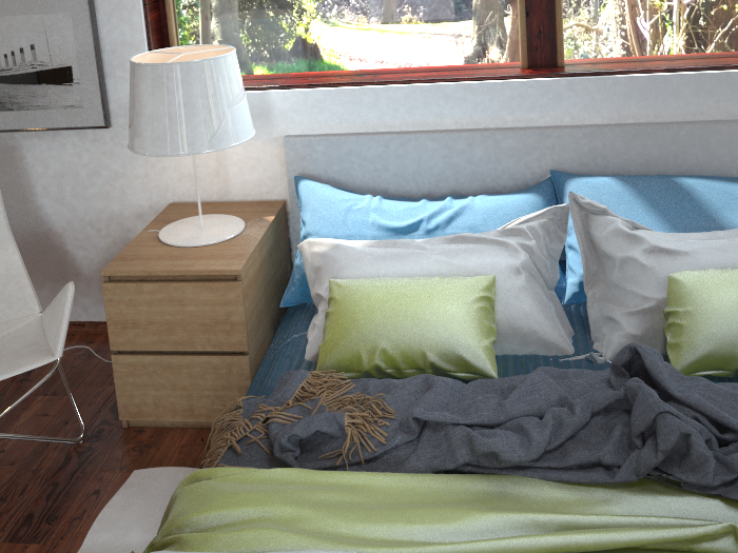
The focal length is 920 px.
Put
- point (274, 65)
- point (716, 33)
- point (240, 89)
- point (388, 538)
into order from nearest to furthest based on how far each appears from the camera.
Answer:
point (388, 538) → point (240, 89) → point (716, 33) → point (274, 65)

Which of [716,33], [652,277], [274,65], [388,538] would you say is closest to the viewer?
[388,538]

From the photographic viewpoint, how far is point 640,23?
9.87 ft

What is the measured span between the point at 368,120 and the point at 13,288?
129 centimetres

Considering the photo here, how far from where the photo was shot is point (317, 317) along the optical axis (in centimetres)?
272

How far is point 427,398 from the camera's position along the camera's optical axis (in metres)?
2.15

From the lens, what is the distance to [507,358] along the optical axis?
8.47 ft

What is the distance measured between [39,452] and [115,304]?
489 millimetres

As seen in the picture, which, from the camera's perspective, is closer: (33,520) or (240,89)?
(33,520)

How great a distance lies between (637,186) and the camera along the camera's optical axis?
2.90 m

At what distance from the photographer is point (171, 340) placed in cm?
282

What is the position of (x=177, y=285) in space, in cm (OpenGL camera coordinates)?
(-56, -3, -274)

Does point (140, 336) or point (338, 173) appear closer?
point (140, 336)

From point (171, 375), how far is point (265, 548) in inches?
44.7

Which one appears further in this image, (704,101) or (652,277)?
(704,101)

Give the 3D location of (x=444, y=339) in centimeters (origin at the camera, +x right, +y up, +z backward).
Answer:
(19, -15, -245)

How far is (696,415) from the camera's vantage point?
78.3 inches

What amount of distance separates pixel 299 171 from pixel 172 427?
91 centimetres

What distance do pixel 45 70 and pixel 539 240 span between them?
1.80 metres

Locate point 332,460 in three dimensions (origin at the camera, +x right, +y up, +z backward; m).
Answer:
(-0.08, -0.39, -2.13)

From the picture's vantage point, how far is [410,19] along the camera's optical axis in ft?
10.2

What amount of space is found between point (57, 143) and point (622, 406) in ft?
7.22

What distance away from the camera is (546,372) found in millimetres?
2200
